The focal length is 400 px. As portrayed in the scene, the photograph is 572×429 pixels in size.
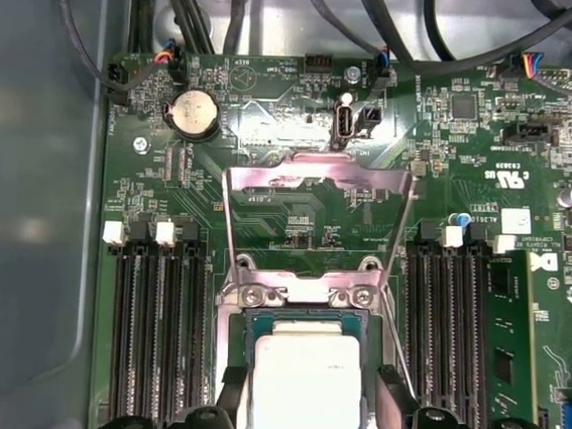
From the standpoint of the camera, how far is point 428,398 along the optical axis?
0.166 meters

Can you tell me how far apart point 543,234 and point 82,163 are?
20.3cm

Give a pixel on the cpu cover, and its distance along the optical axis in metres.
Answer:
[321, 173], 0.124 metres

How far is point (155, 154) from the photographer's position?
0.587ft

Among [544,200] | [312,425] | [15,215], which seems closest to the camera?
[15,215]

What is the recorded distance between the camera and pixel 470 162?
18.1 cm

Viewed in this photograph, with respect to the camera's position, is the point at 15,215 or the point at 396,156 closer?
the point at 15,215

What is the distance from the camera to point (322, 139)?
18.1 cm

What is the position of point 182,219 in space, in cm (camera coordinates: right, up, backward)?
(-4.5, -0.2, -17.6)

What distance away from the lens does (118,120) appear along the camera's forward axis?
0.591 ft

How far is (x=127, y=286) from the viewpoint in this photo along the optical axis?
169 millimetres

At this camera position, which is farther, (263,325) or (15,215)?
(263,325)

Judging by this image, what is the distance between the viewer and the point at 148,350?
16.6 cm

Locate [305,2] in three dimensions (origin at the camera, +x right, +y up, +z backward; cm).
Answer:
(1.0, 10.8, -20.4)

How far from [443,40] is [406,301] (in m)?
0.132

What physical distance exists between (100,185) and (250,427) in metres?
0.120

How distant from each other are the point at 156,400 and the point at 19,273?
77 mm

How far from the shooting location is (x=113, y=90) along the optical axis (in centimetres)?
17.2
